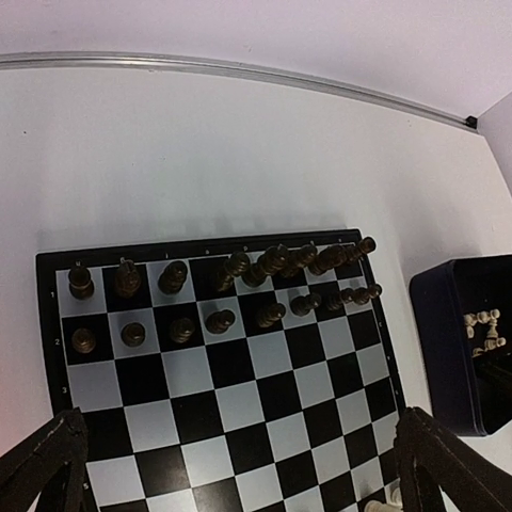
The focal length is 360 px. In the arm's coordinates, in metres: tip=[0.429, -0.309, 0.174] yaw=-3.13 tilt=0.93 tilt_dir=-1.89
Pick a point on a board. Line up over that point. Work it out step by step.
Board: at (250, 418)
Spot straight below the gripper: (151, 414)
Offset right in the picture ~ 0.069 m
Offset up in the picture ~ -0.002 m
Picture right, in the arm's axes = (cos(yaw), sin(yaw)) = (cos(-3.13), sin(-3.13)) = (-1.000, -0.012)
Picture up, in the arm's axes = (-sin(yaw), cos(yaw)) = (0.012, -1.000)
Move = offset right * picture right + offset up * picture up = 0.069 * (-1.000, -0.012) + (-0.002) * (0.012, -1.000) = (-0.069, 0.001) m
Goal = tip + move = (0.429, -0.309) + (-0.069, 0.001) = (0.360, -0.308) m
Length of the move = sqrt((-0.069)**2 + 0.001**2) = 0.069 m
Lined up already (within 0.02 m)? 0.069 >= 0.02, so no
